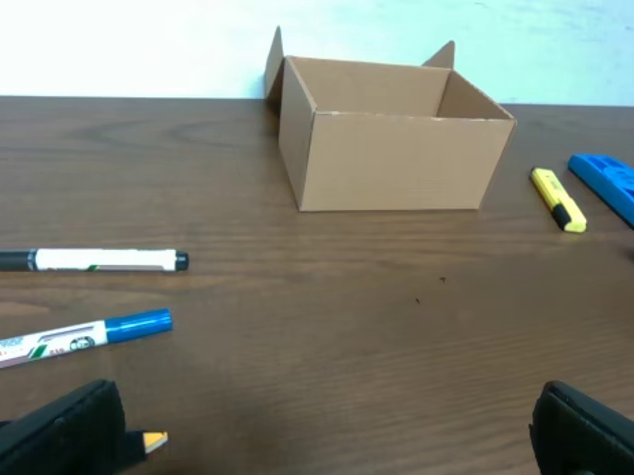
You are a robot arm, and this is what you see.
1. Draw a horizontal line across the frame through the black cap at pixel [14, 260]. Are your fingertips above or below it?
below
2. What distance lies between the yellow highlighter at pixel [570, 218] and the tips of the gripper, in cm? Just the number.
43.8
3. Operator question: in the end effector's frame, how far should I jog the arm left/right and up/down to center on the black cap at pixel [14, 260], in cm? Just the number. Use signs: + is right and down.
-21.4, 7.0
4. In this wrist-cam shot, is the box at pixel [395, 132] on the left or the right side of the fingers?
right
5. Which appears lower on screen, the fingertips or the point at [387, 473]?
the point at [387, 473]
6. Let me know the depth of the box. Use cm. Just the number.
37.7
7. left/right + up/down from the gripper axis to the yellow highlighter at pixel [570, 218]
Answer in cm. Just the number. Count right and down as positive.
24.9, 10.0
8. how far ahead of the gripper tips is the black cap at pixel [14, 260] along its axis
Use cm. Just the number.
19.8
